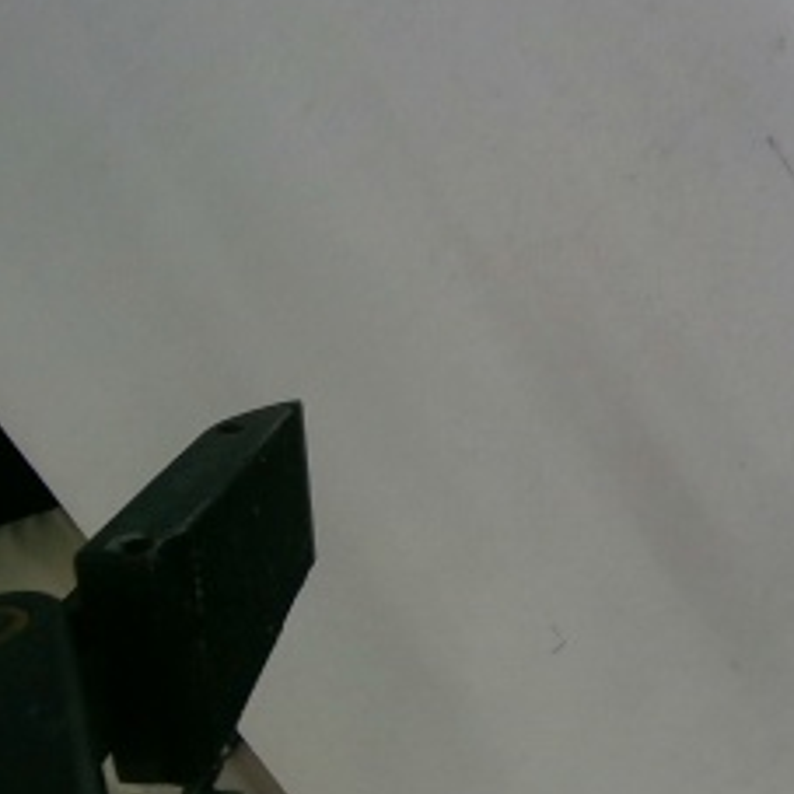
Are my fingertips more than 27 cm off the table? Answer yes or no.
no

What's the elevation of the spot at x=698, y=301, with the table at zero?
~0.0 cm

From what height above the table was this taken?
~21.9 cm

